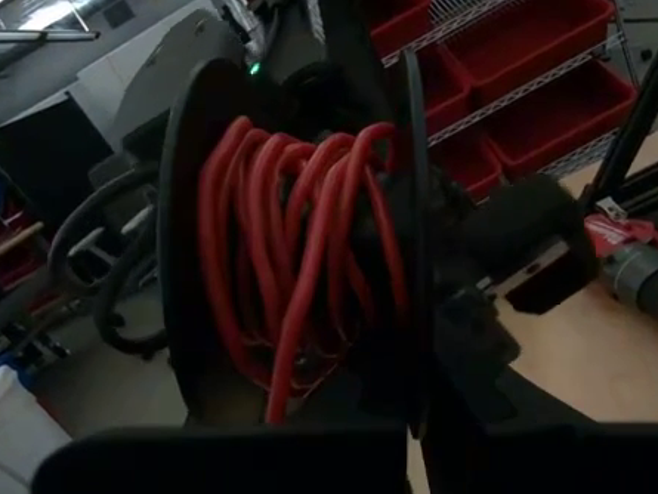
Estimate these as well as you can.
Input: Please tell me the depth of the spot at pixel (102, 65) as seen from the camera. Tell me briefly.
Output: Estimated at 4.65m.
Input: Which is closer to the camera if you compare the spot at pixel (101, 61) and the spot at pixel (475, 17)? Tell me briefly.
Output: That would be the spot at pixel (475, 17).
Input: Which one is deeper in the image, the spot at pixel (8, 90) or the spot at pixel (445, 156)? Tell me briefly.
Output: That would be the spot at pixel (8, 90).
